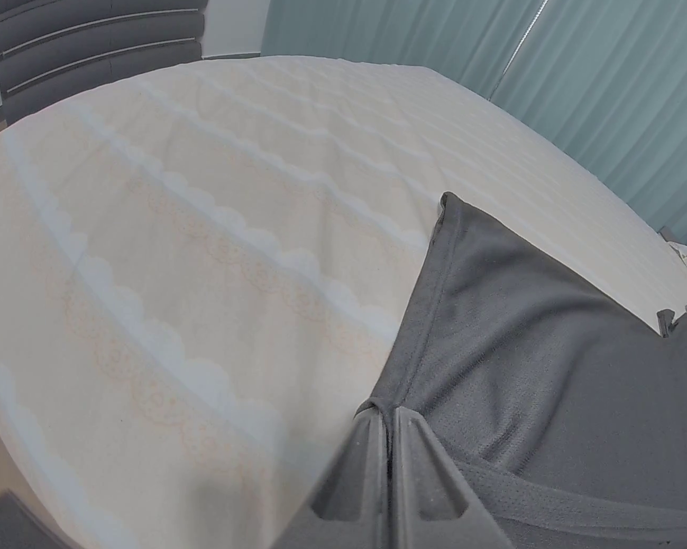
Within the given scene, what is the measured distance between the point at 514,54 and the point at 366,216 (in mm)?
1579

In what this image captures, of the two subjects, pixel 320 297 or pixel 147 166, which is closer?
pixel 320 297

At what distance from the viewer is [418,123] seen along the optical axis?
1.300 ft

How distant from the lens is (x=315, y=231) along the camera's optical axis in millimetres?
178

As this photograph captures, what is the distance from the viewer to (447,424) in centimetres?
11.1

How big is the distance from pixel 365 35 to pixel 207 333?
194.3 centimetres

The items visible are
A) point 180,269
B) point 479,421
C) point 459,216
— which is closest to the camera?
point 479,421

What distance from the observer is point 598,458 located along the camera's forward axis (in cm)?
10.5

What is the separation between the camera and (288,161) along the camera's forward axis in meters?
0.222

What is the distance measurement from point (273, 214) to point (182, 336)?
0.094 m

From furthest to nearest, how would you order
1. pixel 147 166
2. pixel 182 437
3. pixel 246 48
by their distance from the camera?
1. pixel 246 48
2. pixel 147 166
3. pixel 182 437

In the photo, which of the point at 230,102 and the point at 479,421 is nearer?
the point at 479,421

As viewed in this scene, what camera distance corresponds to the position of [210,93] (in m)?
0.275

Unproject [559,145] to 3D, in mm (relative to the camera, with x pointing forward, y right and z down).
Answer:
(1115, 1145, -719)

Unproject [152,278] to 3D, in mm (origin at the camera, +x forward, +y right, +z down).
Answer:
(129, -99, 2)

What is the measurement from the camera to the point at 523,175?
1.342 feet

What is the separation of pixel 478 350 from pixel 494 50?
65.07 inches

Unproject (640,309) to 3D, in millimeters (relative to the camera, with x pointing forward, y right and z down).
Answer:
(252, 423, 53)

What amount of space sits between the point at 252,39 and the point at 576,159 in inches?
93.24

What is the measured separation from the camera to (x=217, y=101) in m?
0.265

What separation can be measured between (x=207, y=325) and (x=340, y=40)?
2.027 meters

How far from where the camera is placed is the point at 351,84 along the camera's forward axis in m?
0.445
